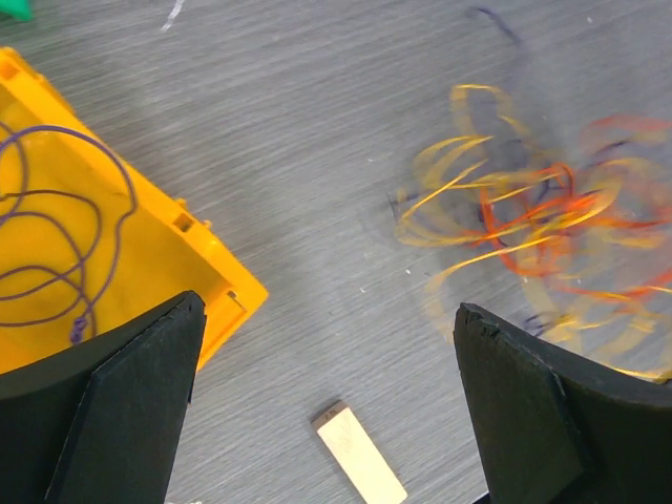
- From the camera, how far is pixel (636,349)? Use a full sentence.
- The depth of pixel (636,349) is 14.3 inches.
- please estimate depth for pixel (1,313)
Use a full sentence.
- Pixel (1,313) appears at a camera distance of 9.4 inches.
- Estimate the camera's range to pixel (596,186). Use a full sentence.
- The estimated depth of pixel (596,186) from the camera is 13.9 inches.
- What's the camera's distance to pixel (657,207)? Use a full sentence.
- From where the picture was taken, pixel (657,207) is about 14.6 inches away.
